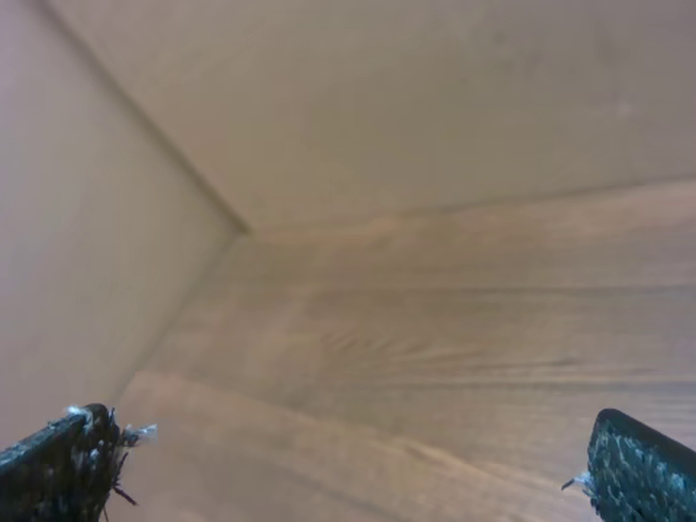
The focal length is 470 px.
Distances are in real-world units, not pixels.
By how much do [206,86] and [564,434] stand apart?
0.75 meters

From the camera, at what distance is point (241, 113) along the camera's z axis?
2.700 feet

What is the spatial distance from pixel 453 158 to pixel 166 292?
700 mm

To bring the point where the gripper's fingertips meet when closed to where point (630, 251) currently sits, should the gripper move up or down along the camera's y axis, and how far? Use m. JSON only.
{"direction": "up", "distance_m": 0.045}

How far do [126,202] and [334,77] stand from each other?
55.9 centimetres

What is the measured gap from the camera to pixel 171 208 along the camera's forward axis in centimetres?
105.5

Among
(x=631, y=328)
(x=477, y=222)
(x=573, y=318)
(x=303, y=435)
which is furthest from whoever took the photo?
(x=477, y=222)

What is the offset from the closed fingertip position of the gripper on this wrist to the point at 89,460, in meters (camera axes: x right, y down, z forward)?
(-0.047, -0.001, -0.014)

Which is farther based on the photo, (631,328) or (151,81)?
(151,81)

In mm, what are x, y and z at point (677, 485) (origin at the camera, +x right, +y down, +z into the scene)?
(49, 33, 68)

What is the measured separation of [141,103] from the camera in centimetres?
94.6

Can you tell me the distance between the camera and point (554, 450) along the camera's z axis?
1.383 feet

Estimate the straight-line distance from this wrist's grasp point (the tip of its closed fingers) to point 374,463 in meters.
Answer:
0.47

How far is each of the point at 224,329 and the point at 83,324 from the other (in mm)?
283

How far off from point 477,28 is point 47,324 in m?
0.88

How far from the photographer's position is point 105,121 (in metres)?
0.95

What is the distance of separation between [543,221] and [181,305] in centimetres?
79.5

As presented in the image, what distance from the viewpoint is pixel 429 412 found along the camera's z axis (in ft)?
1.72

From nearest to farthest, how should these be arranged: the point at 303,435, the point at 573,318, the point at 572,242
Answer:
the point at 573,318, the point at 572,242, the point at 303,435

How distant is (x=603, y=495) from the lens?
0.289 ft

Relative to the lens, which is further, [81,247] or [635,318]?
[81,247]

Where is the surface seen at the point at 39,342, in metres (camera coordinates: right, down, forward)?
(-0.567, 0.151, 0.879)

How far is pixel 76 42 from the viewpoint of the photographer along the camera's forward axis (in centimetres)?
89.6

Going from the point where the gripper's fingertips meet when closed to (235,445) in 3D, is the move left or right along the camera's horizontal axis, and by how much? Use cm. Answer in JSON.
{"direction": "left", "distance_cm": 16.0}

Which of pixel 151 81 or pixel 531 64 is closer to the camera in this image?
pixel 531 64

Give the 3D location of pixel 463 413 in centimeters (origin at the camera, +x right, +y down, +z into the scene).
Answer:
(12.4, 16.3, 49.9)

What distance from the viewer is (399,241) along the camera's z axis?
0.78 metres
